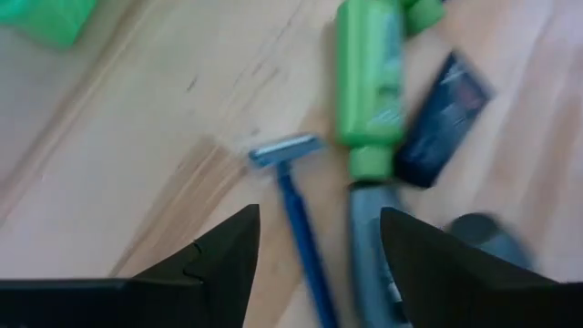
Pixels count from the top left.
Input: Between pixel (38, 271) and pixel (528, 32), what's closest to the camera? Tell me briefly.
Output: That would be pixel (38, 271).
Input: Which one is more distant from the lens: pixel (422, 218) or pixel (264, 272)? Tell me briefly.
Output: Pixel (422, 218), it's more distant.
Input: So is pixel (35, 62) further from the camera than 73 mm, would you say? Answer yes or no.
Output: yes
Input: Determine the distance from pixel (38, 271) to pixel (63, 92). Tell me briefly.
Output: Estimated: 79 mm.
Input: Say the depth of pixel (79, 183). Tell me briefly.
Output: Its depth is about 132 mm.
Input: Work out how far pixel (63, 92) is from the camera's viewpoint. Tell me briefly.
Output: It's about 131 mm away.
